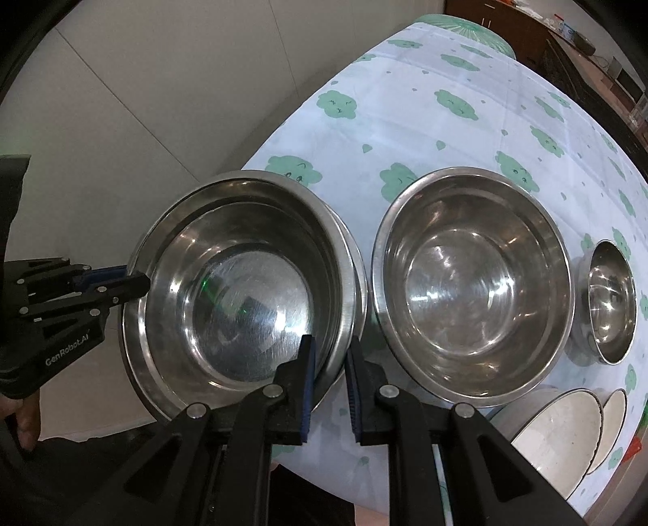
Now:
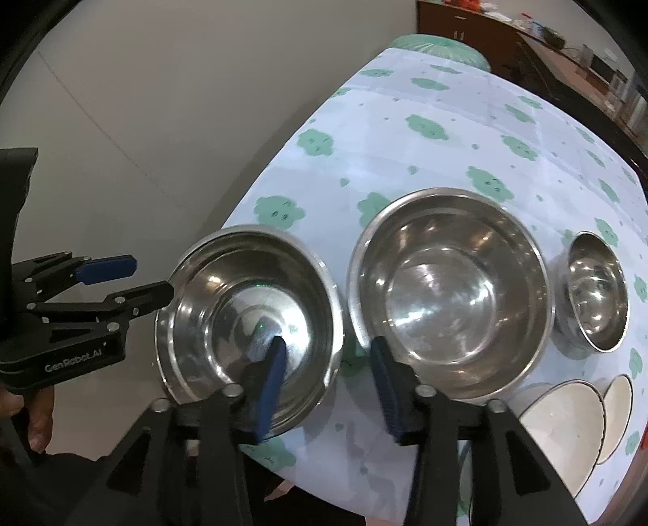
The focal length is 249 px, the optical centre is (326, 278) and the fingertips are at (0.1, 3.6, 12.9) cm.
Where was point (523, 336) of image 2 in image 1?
[541, 335]
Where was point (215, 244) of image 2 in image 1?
[212, 192]
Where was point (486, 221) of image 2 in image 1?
[518, 211]
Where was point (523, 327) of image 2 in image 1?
[540, 326]
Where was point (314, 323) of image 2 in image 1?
[315, 300]
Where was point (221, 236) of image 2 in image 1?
[220, 181]
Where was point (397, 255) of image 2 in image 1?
[422, 232]
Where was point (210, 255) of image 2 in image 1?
[203, 205]
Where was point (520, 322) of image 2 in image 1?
[537, 320]
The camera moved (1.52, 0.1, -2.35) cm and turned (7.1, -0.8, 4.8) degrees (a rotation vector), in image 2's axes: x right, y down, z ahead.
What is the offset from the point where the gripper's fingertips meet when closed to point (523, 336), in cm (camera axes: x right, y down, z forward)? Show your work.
In image 1: (541, 335)
Lens distortion: too large to triangulate
Depth by eye ≈ 15.6 cm
Right of the camera ≈ 16.6 cm
Down from the camera ≈ 4.9 cm
From the fingertips = (right, down, depth) - fingertips = (16.6, 4.9, 15.6) - (0.1, 3.6, 12.9) = (16.5, 1.3, 2.7) cm
Between the fingers? no
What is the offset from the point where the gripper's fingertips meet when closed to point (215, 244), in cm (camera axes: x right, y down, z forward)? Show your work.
In image 1: (212, 192)
Lens distortion: too large to triangulate
Depth by eye ≈ 21.2 cm
Right of the camera ≈ -10.2 cm
Down from the camera ≈ -3.1 cm
From the fingertips = (right, down, depth) - fingertips = (-10.2, -3.1, 21.2) - (0.1, 3.6, 12.9) = (-10.3, -6.7, 8.3) cm
Between the fingers? no
